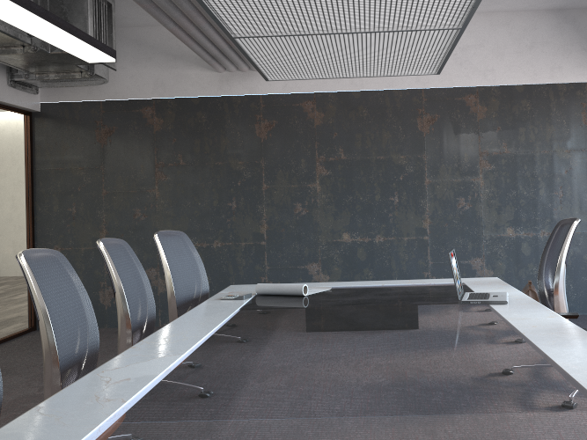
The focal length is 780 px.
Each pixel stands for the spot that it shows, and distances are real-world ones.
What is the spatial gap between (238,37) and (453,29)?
1241 mm

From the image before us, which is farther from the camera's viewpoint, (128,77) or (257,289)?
(128,77)

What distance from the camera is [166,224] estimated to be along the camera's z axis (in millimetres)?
8803

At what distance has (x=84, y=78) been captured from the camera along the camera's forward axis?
8.17 metres

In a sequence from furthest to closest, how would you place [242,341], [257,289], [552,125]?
[552,125] > [257,289] > [242,341]

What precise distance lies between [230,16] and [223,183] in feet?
15.5

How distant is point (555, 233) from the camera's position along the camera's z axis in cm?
513

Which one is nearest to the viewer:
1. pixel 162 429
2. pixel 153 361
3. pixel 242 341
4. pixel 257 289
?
pixel 162 429

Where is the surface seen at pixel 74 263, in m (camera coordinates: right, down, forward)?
(-2.43, 0.48, 8.91)

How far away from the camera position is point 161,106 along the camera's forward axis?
345 inches

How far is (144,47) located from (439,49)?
4591mm

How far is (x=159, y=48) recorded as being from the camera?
876 centimetres

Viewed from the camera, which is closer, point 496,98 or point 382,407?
point 382,407

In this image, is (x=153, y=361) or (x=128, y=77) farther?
(x=128, y=77)

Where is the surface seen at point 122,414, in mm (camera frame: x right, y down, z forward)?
(-481, 547, 2277)

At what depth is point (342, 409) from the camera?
2204 millimetres

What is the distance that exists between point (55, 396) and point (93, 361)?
113 centimetres

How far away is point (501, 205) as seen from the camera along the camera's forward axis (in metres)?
8.44

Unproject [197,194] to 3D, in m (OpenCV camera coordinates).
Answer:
(-1.06, -0.29, 8.76)

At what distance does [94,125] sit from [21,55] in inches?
81.3

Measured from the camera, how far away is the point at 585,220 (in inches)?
329

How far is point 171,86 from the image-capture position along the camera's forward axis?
8761 millimetres

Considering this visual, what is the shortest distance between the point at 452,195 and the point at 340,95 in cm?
167
